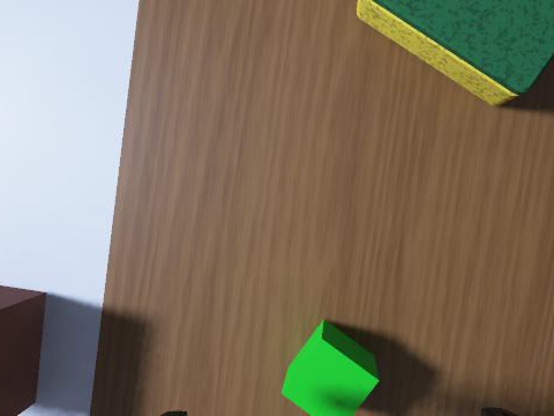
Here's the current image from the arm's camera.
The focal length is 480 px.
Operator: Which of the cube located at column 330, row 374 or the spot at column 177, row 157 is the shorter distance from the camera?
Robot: the cube located at column 330, row 374
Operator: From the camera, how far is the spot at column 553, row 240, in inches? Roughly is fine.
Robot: about 8 in
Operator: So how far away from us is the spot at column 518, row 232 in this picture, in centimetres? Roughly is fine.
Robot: about 20 cm
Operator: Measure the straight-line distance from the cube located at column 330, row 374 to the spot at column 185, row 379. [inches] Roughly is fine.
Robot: about 3 in
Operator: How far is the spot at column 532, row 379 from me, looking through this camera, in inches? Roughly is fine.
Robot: about 8 in
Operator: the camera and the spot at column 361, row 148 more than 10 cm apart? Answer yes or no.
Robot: yes
